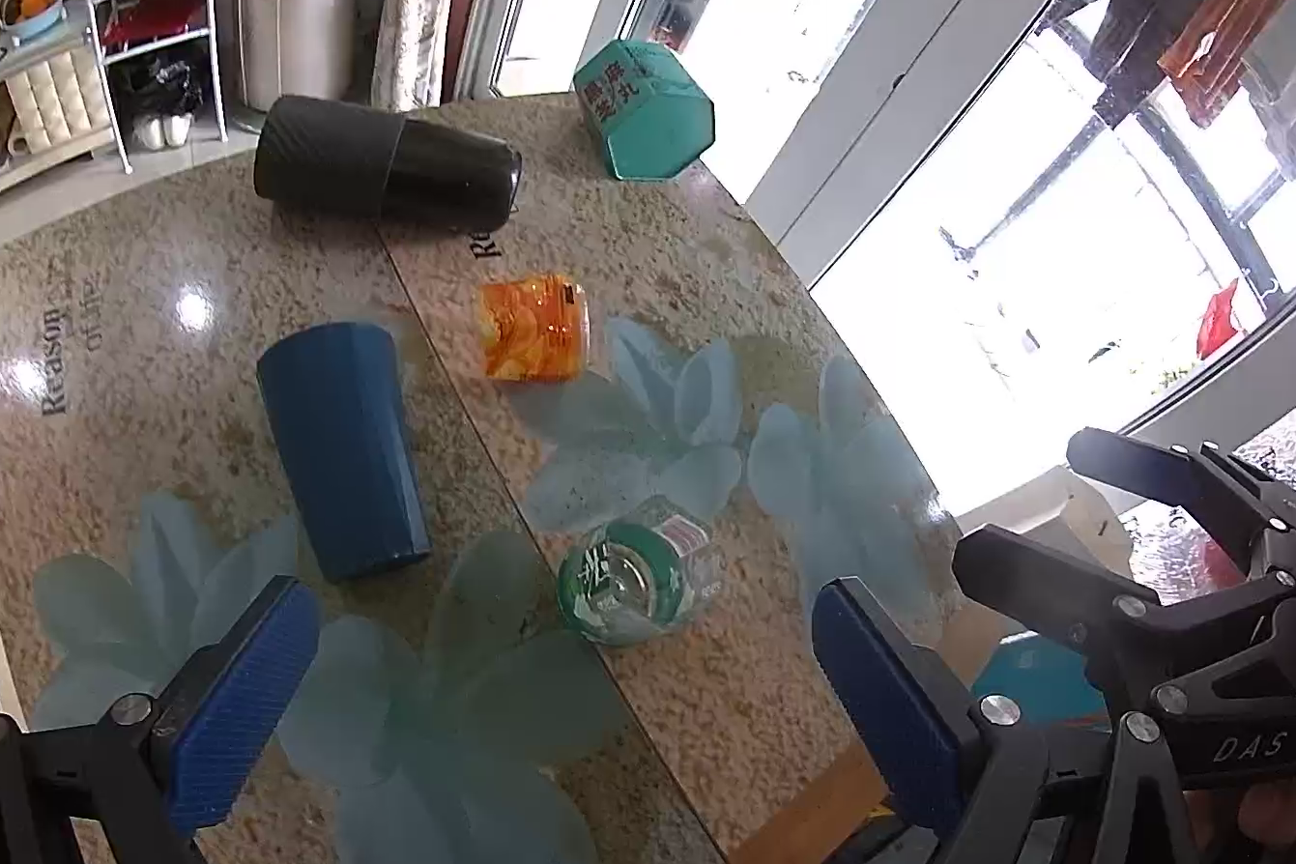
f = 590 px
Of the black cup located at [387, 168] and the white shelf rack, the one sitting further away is the white shelf rack.
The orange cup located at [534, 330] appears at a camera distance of 323 millimeters.
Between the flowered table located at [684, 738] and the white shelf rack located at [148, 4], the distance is 1938 millimeters.
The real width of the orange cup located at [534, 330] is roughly 60 millimeters.
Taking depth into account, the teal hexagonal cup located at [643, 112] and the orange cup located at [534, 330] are 231 millimeters apart.
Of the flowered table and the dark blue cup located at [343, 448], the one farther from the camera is the flowered table.
